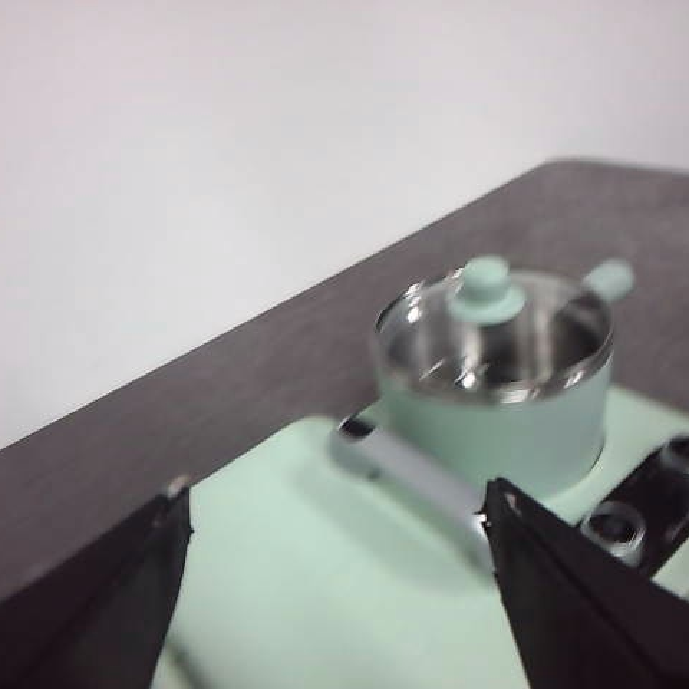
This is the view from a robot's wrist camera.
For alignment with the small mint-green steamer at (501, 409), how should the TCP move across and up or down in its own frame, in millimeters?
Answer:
Right: 94 millimeters, down: 98 millimeters
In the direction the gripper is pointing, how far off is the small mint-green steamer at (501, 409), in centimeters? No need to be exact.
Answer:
Approximately 24 centimeters
